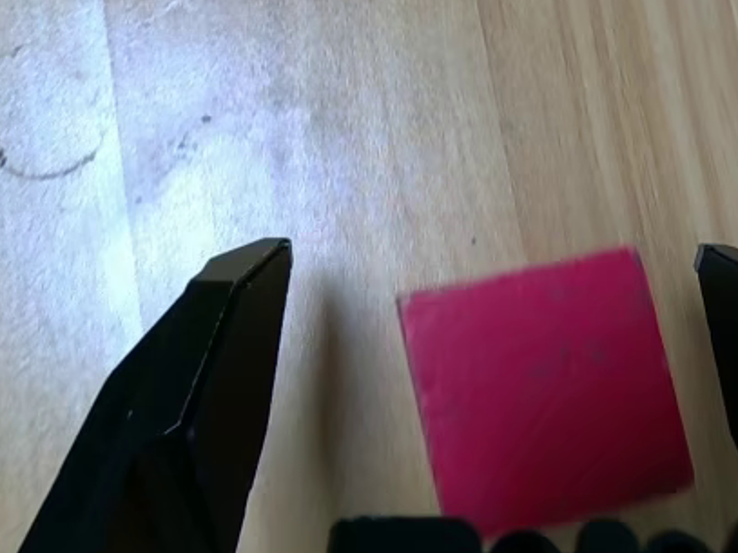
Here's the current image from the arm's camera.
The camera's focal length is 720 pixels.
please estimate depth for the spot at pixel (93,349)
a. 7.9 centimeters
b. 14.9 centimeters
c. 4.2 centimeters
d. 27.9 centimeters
b
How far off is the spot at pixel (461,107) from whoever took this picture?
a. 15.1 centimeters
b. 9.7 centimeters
a
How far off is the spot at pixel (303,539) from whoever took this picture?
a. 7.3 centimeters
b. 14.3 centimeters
b
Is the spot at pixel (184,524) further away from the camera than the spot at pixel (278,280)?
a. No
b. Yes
a
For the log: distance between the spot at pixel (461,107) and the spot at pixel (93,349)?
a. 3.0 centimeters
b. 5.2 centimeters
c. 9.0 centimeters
c
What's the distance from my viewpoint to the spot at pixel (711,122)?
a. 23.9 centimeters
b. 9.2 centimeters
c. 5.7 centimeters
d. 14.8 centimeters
d
